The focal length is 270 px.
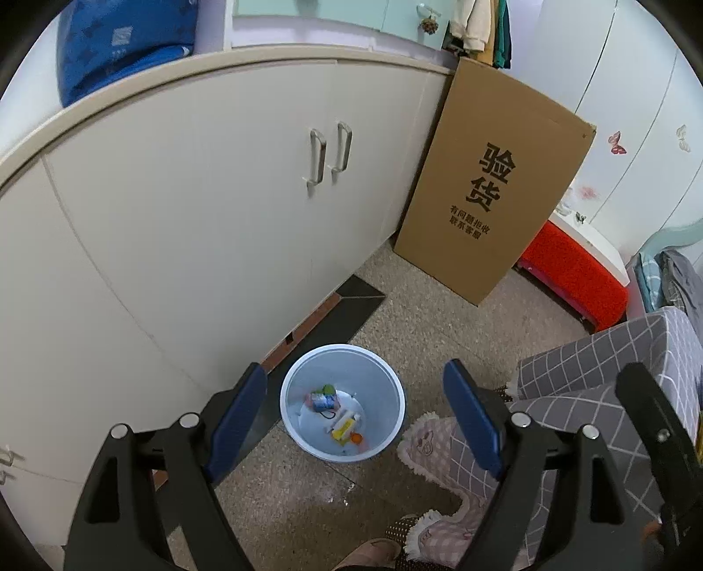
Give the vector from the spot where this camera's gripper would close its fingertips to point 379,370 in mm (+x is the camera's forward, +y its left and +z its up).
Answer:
(433, -57, -131)

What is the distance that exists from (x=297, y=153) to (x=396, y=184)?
1.592 ft

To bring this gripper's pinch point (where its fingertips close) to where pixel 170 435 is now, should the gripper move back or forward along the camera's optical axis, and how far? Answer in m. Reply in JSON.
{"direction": "back", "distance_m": 0.072}

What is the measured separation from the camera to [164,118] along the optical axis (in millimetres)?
163

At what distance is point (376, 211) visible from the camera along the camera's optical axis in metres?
0.78

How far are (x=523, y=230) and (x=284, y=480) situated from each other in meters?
1.03

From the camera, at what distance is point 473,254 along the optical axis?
905mm

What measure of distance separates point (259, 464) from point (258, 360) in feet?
0.97

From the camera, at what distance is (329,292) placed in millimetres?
857

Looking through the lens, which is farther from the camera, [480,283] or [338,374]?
[480,283]

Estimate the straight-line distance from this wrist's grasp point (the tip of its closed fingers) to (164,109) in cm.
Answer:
26.6

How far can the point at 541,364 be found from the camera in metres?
0.38

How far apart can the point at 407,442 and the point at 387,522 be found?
0.30 m

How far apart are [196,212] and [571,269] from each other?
1.40 m

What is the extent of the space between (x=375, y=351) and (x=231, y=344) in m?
0.47

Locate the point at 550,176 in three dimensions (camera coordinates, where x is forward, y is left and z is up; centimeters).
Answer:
(56.9, -56.5, 33.7)

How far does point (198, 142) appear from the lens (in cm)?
21.5

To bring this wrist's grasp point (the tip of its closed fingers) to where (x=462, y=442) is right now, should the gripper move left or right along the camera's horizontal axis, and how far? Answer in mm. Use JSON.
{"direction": "right", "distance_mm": 169}

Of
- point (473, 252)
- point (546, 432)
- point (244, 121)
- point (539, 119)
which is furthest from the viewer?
point (473, 252)

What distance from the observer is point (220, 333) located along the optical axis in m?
0.46

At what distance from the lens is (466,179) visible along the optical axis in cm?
74.7

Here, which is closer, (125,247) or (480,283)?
(125,247)

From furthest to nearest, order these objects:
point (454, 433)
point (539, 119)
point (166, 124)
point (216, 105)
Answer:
point (539, 119) > point (454, 433) > point (216, 105) > point (166, 124)

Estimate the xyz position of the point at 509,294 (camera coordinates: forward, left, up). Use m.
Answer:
(1.110, -0.726, -0.003)

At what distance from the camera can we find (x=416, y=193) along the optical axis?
0.89 metres

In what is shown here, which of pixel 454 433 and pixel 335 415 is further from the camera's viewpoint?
pixel 335 415

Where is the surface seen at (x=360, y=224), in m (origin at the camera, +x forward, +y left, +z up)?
(0.730, -0.018, 0.190)
